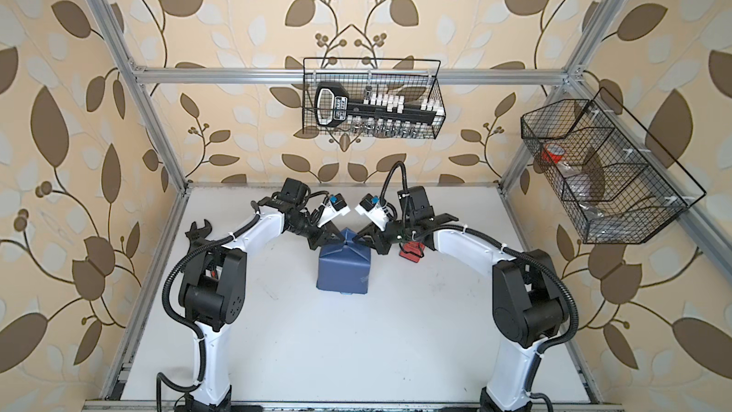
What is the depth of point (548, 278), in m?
0.528
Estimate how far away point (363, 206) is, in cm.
82.8
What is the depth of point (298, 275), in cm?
98.7
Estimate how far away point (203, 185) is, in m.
1.246
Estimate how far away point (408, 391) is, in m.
0.818
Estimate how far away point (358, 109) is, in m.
0.861
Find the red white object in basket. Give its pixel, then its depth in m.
(551, 150), 0.899 m
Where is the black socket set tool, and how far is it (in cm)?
(373, 114), 86.9 cm
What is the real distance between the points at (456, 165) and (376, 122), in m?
0.456
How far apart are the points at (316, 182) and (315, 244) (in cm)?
47.2
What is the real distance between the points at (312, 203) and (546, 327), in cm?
52.4
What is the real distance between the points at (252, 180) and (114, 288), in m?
0.563
